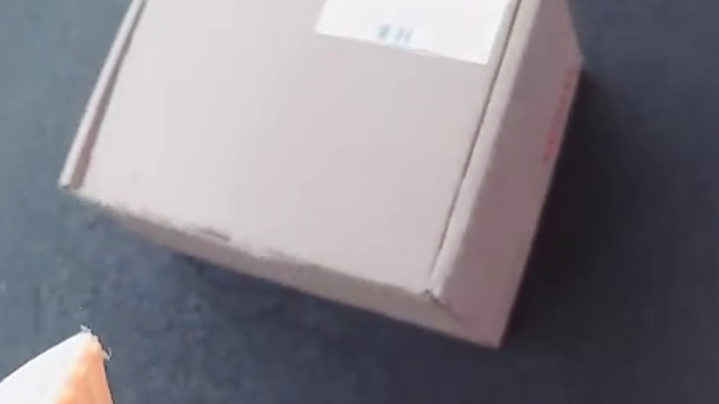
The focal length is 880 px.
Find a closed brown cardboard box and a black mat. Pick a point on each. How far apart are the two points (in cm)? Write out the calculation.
Closed brown cardboard box: at (303, 129), depth ≈ 30.8 cm
Black mat: at (699, 64), depth ≈ 37.0 cm
Difference in the image plane ≈ 17.0 cm
Depth difference = 37.0 - 30.8 = 6.2 cm
Distance = sqrt(difference in the image plane^2 + depth difference^2) = sqrt(17.0^2 + 6.2^2) = 18.1 cm
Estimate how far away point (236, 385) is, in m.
0.39
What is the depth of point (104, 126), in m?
0.34
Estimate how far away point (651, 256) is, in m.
0.35
